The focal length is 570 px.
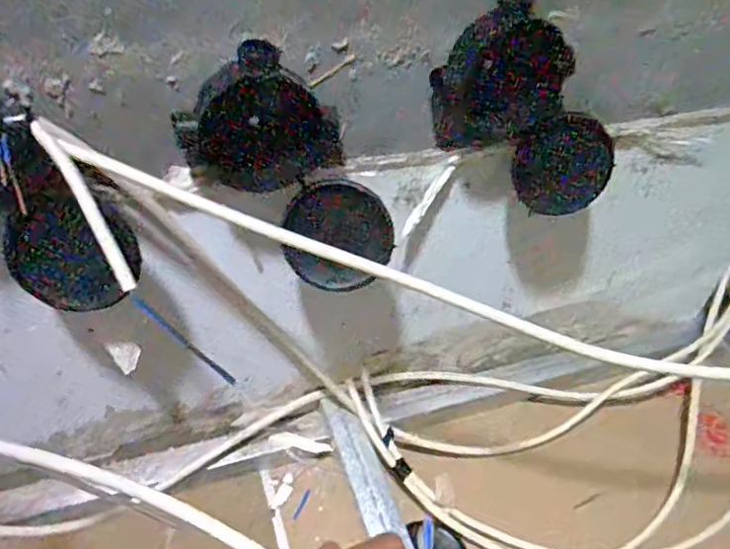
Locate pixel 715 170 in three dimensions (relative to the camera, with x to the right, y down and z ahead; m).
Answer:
(0.366, -0.109, 0.600)

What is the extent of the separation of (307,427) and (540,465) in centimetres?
27.5

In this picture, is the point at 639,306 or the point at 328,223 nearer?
the point at 328,223

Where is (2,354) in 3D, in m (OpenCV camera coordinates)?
(-0.291, 0.065, 0.455)

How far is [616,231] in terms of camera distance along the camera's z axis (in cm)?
61.7

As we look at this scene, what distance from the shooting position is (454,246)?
0.548 m

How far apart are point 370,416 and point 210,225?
27.2 centimetres

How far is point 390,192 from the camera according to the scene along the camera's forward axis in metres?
0.486

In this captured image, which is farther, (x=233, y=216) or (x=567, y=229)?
(x=567, y=229)

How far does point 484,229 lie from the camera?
54.0 centimetres

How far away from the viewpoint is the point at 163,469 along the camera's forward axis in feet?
1.917

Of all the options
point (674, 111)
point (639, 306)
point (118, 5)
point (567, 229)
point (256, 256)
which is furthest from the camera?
point (639, 306)

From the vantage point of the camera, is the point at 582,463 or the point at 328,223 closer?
the point at 328,223

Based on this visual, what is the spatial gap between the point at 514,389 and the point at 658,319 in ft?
0.766

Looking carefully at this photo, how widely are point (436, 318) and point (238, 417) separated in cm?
23.8

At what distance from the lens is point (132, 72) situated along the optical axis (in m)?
0.349

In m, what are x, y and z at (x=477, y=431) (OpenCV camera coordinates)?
(0.137, 0.191, 0.695)

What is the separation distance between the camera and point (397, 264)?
1.730 ft

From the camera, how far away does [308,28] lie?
367mm

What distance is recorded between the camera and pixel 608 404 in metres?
0.680

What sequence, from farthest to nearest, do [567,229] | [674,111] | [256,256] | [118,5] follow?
1. [567,229]
2. [674,111]
3. [256,256]
4. [118,5]

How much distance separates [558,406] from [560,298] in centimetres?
13.3

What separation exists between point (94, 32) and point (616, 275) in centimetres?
59.1
